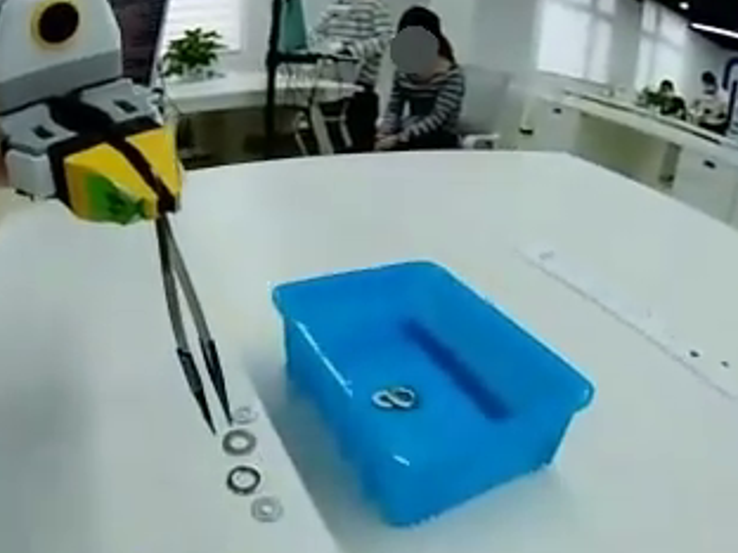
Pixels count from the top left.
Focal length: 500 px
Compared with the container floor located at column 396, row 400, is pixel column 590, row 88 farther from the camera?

yes

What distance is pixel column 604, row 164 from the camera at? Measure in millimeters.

3015 mm

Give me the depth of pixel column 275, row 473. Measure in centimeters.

23.5 cm

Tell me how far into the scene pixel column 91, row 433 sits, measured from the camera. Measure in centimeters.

24.6 cm

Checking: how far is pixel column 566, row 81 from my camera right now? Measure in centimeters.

479.5 cm

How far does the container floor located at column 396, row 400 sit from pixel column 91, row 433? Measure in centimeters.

18.2 cm

